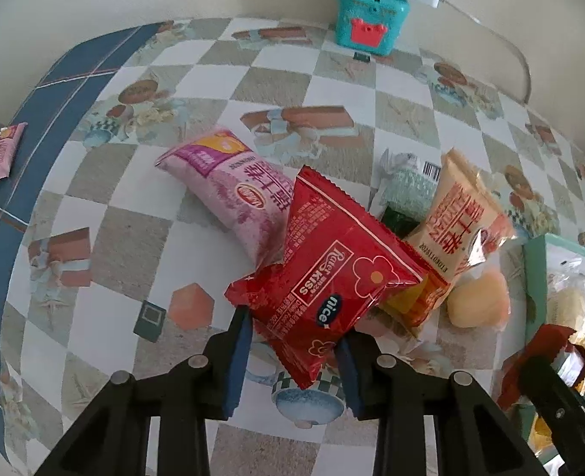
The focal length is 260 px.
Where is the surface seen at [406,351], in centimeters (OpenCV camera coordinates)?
(7.6, 7.5, 15.1)

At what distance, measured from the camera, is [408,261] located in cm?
10.1

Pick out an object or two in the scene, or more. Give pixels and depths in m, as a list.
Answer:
- red snack bag (324, 276): 0.100 m

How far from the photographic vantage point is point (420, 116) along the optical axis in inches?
8.71

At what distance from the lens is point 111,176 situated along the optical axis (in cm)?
18.3

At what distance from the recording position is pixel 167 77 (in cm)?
22.7

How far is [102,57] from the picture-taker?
0.256m

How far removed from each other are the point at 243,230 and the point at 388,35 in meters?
0.284

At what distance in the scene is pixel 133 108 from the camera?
21.0 cm

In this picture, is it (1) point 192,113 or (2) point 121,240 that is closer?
(2) point 121,240

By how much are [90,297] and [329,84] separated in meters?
0.281

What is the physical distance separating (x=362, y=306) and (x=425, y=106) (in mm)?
242

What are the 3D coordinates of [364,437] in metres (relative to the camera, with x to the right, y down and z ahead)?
(0.048, 0.130, 0.131)

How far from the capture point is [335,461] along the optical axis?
0.124m

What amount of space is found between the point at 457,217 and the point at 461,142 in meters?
0.159

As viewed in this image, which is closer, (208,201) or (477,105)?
(208,201)

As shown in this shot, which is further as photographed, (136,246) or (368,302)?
(136,246)

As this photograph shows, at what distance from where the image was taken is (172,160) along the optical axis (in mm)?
151
